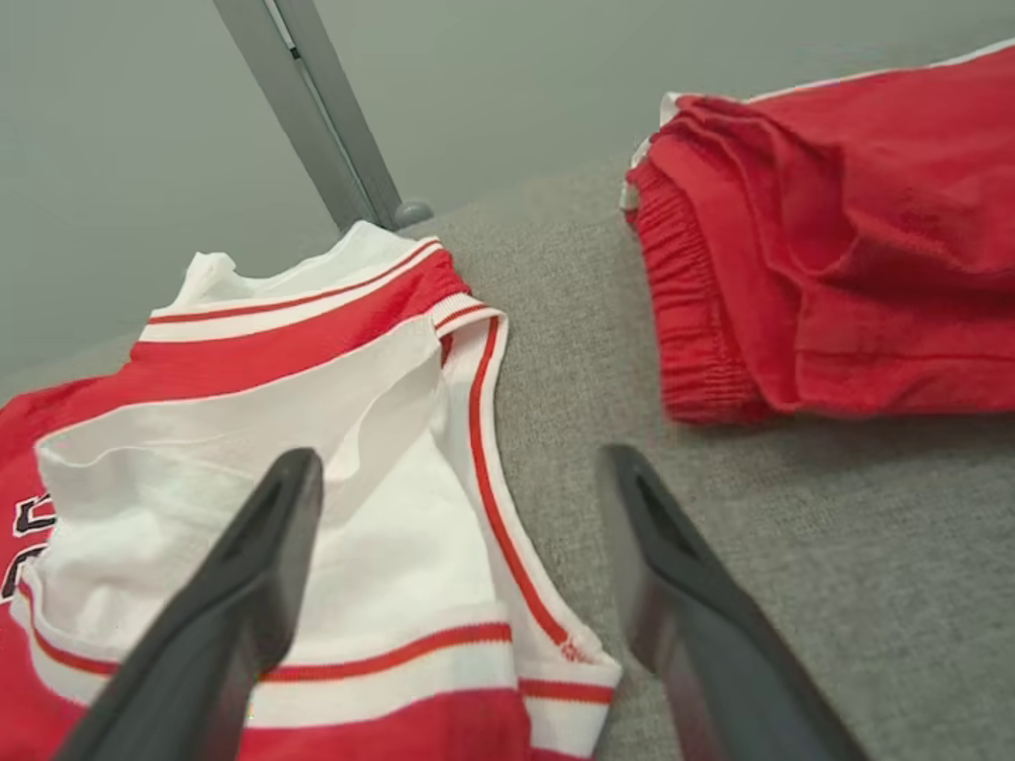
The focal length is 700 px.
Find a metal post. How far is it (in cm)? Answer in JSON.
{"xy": [279, 47], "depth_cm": 58.2}
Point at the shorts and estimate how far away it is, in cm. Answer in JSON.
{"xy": [969, 231], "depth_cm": 13.0}
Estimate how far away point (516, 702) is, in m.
0.125
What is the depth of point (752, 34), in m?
0.579
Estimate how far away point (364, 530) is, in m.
0.163
